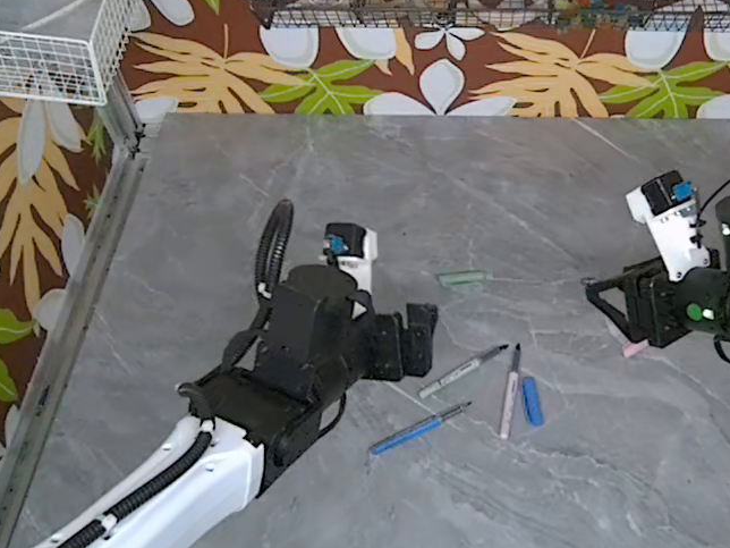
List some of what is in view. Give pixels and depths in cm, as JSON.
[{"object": "pink pen", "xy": [509, 418], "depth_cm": 94.0}, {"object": "blue pen cap", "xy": [531, 389], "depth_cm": 96.3}]
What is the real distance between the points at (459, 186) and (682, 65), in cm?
36.2
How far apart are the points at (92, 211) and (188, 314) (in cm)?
27.4
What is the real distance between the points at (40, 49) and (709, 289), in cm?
65.2
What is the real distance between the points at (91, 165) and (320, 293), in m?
0.720
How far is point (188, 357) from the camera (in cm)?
99.9
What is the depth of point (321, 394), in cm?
67.0
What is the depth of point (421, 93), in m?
1.227
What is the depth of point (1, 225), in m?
0.958
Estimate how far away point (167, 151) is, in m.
1.223
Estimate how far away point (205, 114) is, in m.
1.251
